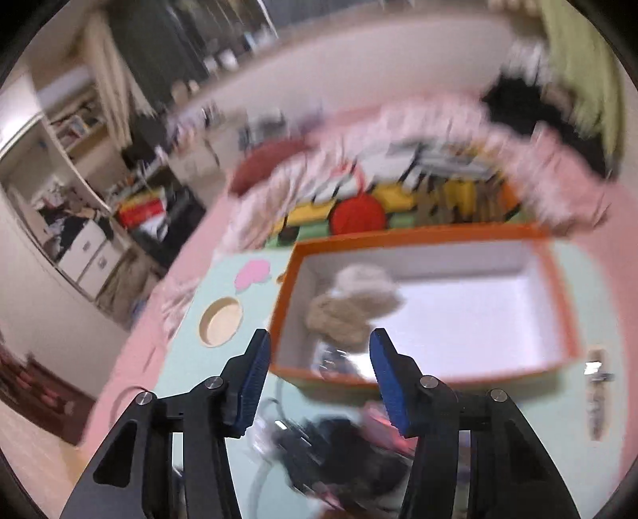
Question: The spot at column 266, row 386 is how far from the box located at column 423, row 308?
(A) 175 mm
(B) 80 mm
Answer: (A)

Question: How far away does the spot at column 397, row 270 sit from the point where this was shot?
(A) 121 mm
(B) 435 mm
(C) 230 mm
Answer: (C)

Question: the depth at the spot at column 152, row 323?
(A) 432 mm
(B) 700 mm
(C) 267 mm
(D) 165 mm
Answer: (B)

